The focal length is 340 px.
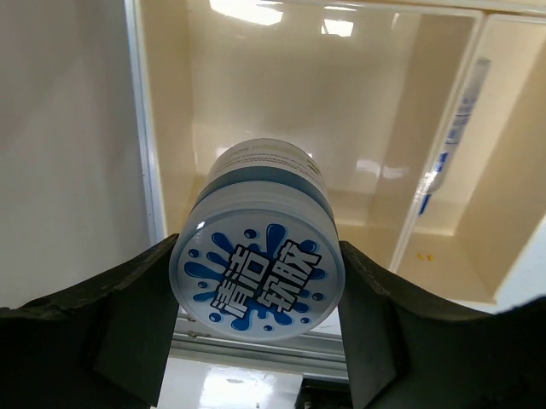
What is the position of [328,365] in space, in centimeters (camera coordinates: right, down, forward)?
(6.8, 19.2, 40.6)

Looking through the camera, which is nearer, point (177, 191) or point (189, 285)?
point (189, 285)

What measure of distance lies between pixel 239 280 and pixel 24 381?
0.223ft

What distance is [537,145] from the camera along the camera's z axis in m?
0.204

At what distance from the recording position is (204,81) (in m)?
0.225

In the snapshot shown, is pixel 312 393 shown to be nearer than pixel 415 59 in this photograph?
No

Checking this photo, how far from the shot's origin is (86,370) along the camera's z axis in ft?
0.229

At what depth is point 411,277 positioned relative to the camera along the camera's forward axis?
23.8 cm

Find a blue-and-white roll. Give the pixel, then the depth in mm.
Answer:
[256,277], 116 mm

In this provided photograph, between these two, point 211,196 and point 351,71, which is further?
point 351,71

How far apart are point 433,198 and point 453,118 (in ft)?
0.375

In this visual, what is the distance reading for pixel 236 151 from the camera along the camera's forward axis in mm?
150

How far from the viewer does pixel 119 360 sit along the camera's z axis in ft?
0.274

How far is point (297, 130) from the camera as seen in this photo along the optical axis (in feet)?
0.788

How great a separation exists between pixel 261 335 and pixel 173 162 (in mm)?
122

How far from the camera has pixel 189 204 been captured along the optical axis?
25.4cm

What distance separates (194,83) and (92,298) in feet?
0.597

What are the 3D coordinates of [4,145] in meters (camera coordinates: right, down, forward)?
(-0.159, -0.037, 0.197)
